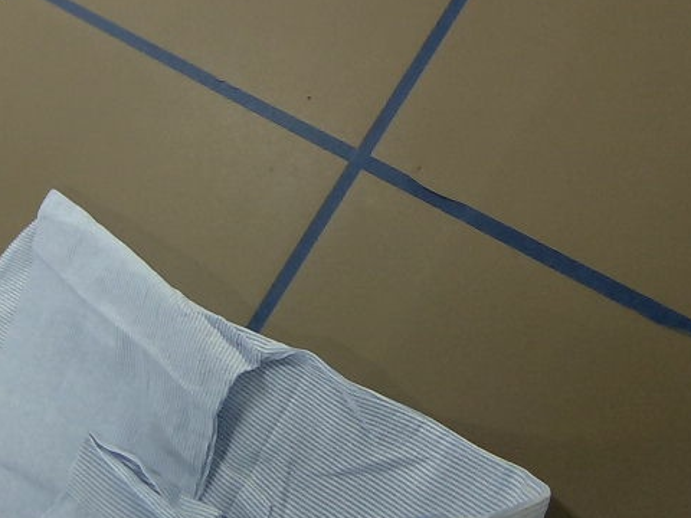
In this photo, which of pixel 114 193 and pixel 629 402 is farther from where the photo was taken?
pixel 114 193

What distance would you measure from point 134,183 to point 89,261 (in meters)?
0.064

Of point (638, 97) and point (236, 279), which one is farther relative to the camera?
point (236, 279)

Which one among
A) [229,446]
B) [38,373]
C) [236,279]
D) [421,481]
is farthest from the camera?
[38,373]

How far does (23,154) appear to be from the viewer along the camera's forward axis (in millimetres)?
521

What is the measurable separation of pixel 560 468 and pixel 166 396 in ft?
0.747

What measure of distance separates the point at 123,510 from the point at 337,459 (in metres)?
0.136

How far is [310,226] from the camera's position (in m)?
0.418

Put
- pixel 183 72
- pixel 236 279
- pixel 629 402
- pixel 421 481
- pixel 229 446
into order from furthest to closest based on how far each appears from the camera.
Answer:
pixel 183 72
pixel 236 279
pixel 229 446
pixel 421 481
pixel 629 402

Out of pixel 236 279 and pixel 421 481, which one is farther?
pixel 236 279

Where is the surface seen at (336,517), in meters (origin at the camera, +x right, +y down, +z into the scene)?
(-0.005, 0.139, 0.365)

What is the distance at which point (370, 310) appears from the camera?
39.0 cm

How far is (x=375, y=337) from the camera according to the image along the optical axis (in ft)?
1.263

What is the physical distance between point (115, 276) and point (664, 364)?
1.090 feet

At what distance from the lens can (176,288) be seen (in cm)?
44.2

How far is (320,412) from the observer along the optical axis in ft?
1.257

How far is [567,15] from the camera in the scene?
0.396m

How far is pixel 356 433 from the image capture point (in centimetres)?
37.1

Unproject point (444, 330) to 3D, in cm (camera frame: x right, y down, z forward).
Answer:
(5.4, 3.9, 37.2)

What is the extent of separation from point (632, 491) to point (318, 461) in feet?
0.521

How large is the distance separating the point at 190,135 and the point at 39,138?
14.3 cm

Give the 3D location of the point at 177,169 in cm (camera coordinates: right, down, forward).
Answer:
(-11.9, -6.4, 46.5)

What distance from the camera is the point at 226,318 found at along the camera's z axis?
423mm
